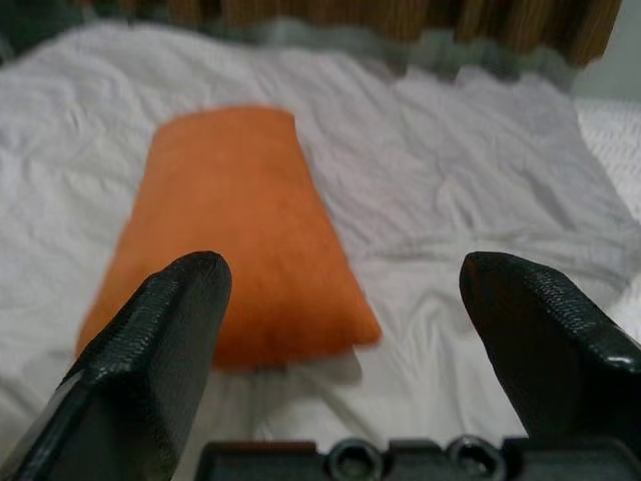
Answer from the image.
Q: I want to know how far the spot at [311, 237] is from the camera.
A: About 13.6 inches.
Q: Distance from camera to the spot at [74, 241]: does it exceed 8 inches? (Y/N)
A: Y.
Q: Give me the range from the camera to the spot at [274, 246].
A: About 12.9 inches.
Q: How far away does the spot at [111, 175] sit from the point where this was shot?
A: About 23.4 inches.
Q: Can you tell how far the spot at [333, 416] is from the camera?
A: About 12.7 inches.
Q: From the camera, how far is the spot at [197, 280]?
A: About 3.2 inches.
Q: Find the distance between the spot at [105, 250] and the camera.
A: About 18.9 inches.
